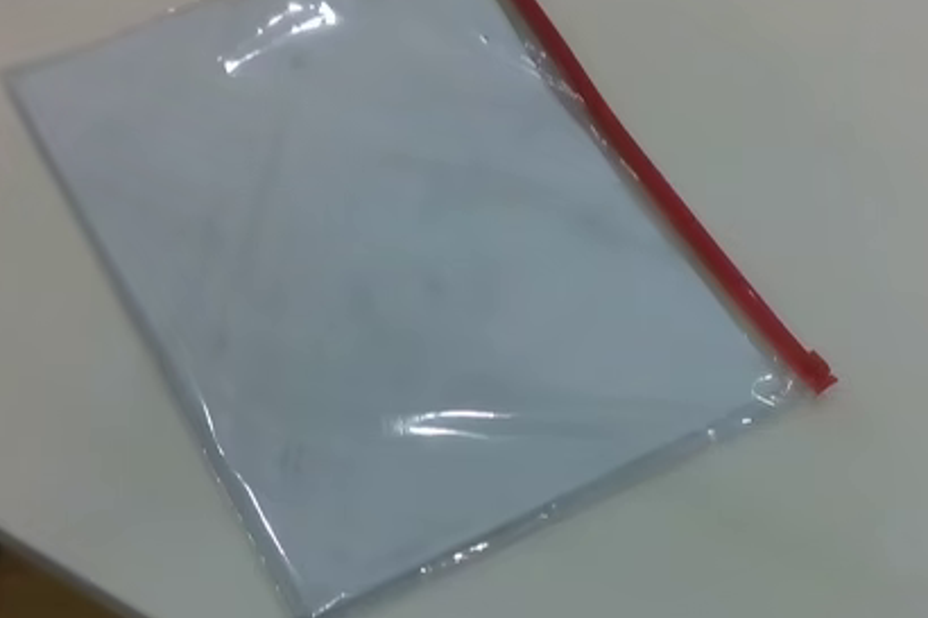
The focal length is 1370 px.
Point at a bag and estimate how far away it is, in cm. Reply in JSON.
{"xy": [413, 295], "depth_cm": 57.4}
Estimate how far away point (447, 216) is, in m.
0.595
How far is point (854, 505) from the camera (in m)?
0.530
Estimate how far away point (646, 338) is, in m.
0.566
